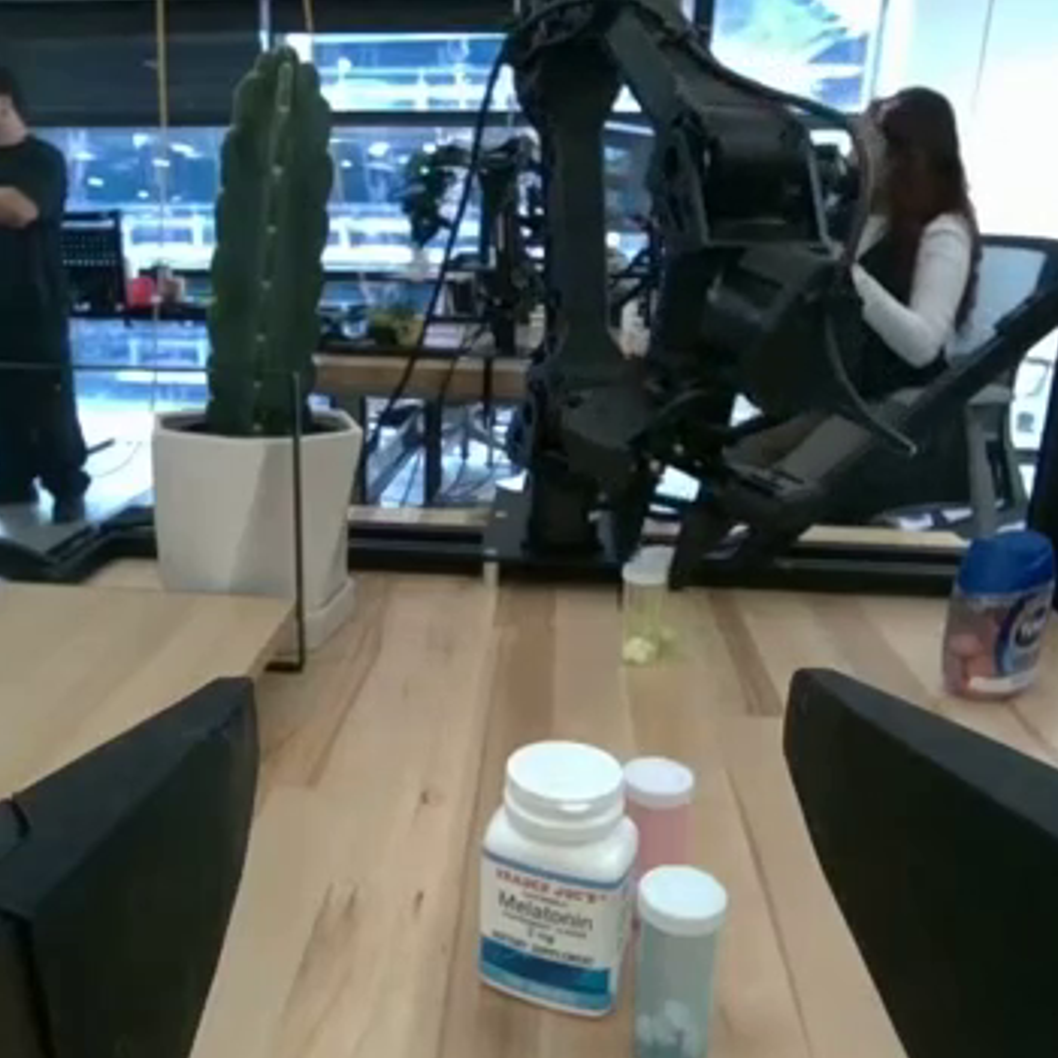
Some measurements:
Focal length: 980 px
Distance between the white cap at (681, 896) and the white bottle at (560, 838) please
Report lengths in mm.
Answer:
~40 millimetres.
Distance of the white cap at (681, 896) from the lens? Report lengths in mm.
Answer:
~298 millimetres.
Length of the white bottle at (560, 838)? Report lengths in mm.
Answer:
~89 millimetres.
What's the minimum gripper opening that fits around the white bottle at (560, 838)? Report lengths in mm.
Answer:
~49 millimetres.
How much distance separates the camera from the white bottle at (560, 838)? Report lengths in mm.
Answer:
~313 millimetres.
